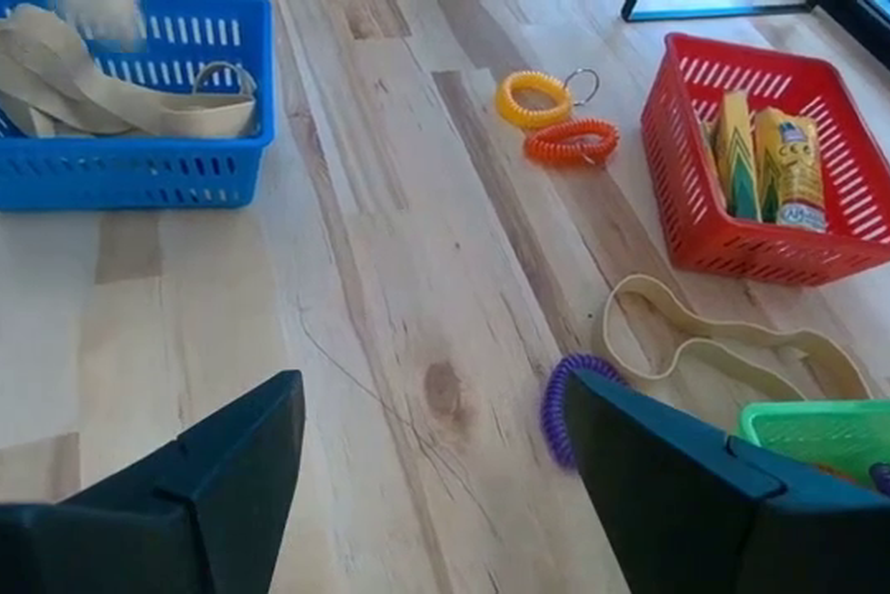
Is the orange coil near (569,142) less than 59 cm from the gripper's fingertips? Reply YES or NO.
YES
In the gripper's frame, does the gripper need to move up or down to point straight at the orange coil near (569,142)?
up
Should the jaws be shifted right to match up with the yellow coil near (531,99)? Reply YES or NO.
YES
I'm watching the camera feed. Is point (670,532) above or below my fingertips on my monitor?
below
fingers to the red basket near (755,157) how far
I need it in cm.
30.0
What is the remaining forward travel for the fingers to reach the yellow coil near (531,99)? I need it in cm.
29.5
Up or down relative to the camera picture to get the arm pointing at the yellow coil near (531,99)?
up
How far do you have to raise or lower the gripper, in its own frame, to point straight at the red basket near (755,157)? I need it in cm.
up: 2.3
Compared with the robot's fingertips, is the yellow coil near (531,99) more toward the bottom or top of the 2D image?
top
